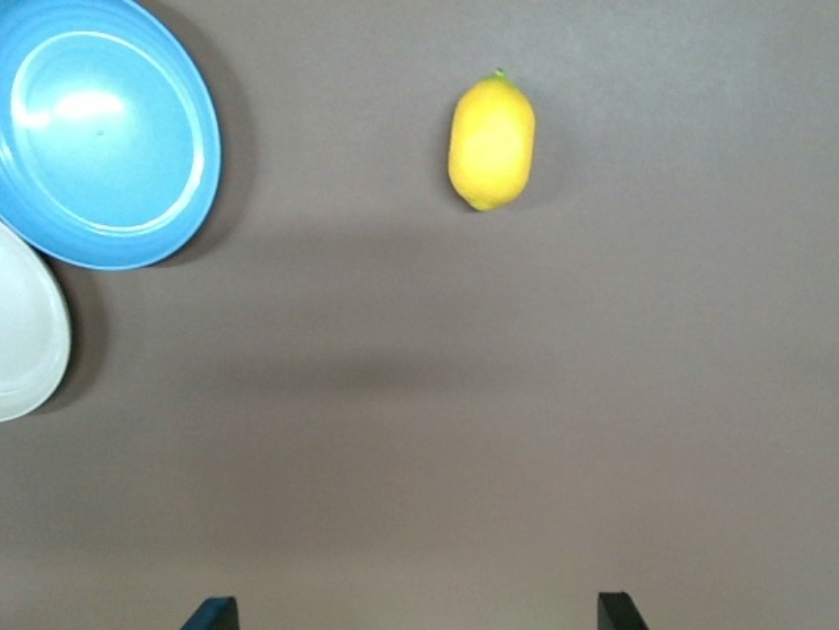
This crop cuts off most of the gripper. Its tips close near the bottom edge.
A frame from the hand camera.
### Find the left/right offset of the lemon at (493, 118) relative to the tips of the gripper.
right 3 cm

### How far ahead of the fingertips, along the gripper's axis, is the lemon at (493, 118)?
26 cm

